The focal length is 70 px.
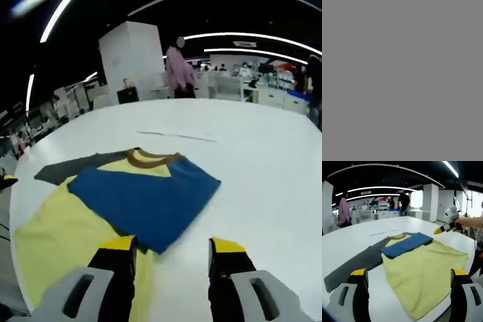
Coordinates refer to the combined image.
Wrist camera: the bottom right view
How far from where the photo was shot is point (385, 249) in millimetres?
328

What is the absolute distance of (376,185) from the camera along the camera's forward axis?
368.3 cm

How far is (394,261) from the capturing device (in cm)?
25.9

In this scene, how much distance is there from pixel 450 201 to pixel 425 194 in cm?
179.9

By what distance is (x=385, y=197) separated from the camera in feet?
16.86

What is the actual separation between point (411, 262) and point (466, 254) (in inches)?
11.73

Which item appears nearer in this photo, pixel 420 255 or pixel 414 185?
pixel 420 255

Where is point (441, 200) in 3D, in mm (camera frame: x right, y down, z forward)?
(2741, -2892, 3897)

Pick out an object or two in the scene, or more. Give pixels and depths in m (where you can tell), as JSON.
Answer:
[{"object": "grey sleeve", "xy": [356, 265], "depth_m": 0.231}, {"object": "white table", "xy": [339, 244]}, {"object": "brown collar", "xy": [397, 236], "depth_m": 0.448}, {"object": "blue sleeve", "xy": [406, 244], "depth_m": 0.358}]

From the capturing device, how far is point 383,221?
86.8 cm

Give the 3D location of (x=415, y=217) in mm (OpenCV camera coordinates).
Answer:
(546, -1050, 2914)

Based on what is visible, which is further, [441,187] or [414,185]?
[414,185]

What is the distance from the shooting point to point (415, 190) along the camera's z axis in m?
4.55

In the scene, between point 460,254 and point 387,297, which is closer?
point 387,297

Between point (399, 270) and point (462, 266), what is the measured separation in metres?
0.25

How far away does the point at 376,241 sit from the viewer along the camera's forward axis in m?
0.40

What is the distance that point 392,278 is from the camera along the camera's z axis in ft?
0.63

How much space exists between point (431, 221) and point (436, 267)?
4455 mm
